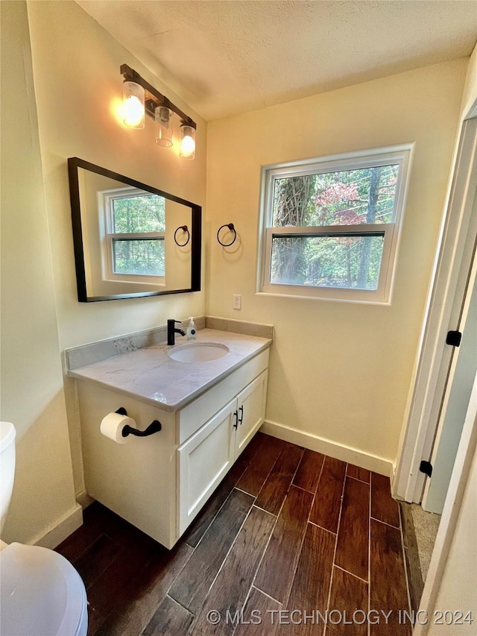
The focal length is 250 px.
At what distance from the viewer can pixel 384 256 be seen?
1.53 m

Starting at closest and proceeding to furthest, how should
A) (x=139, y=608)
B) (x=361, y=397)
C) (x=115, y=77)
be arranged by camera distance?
(x=139, y=608), (x=115, y=77), (x=361, y=397)

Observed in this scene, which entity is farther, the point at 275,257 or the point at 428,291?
the point at 275,257

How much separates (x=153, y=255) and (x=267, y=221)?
2.80ft

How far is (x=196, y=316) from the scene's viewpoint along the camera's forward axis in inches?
79.0

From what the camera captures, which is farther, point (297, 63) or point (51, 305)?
point (297, 63)

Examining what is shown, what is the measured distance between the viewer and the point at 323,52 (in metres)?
1.22

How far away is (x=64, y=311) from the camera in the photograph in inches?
44.7

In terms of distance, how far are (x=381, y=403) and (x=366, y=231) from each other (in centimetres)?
109

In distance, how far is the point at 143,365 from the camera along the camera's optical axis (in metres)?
1.28

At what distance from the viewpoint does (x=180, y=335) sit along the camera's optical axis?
5.81 ft

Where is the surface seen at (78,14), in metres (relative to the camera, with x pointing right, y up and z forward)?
(-0.67, 1.28, 1.05)

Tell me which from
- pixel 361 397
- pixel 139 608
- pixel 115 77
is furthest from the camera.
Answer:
pixel 361 397

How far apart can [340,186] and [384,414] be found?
1491 millimetres

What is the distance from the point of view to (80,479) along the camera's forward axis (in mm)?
1315

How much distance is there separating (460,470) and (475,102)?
1362mm

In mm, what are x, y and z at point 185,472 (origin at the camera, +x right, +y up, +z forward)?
(-229, -663, 1074)

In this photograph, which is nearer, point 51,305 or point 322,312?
point 51,305

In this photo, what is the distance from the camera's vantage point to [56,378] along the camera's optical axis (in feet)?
3.65

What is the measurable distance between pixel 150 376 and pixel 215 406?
349 millimetres

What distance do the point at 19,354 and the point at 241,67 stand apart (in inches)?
68.3

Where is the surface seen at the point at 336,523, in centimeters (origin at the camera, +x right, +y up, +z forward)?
(52, -109, 133)

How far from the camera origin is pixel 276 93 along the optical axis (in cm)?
151
